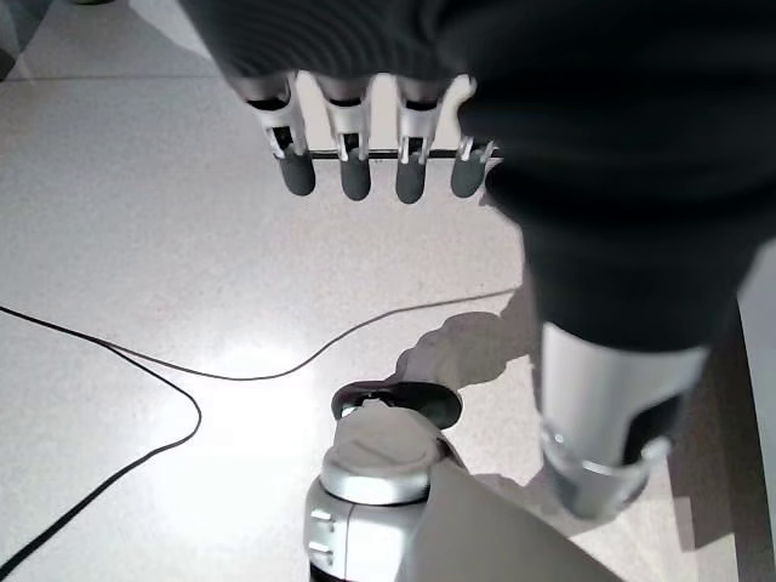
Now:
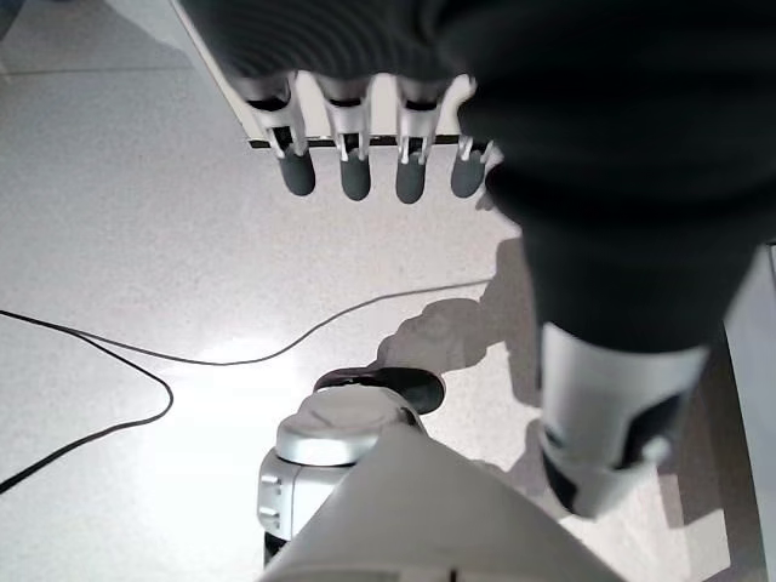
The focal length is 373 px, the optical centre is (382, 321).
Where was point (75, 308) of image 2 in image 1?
[100, 315]
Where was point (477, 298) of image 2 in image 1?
[496, 313]
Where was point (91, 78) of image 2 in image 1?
[117, 84]
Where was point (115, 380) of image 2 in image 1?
[139, 387]
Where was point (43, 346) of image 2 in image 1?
[68, 351]
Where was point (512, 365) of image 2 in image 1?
[529, 382]
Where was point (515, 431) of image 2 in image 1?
[531, 448]
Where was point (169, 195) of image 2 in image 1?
[193, 205]
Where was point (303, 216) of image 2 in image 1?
[324, 228]
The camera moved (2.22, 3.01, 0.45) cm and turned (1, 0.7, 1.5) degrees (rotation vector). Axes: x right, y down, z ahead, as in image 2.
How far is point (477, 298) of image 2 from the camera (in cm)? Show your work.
Same point in image 1: (496, 313)
Lens distortion: small
Without the rotation = (496, 313) rotated by (-1, -0.7, -1.5) degrees = (491, 317)
Disparity in y = 317 - 298 = 19 px
Pixels from centre = 317 - 321 = -4 px
Depth = (focal length × move down - pixels from centre × move ahead) / disparity = (373 × 3.01 - (-4) × 0.45) / 19 = (1122.73 - (-1.8)) / 19 = 1124.53 / 19 = 59.2 cm
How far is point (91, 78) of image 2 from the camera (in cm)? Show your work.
Same point in image 1: (117, 84)
Lens distortion: small
Without the rotation = (117, 84) rotated by (-1, -0.7, -1.5) degrees = (107, 98)
Disparity in y = 98 - 78 = 20 px
Pixels from centre = 98 - 321 = -223 px
Depth = (focal length × move down - pixels from centre × move ahead) / disparity = (373 × 3.01 - (-223) × 0.45) / 20 = (1122.73 - (-100.35)) / 20 = 1223.08 / 20 = 61.2 cm
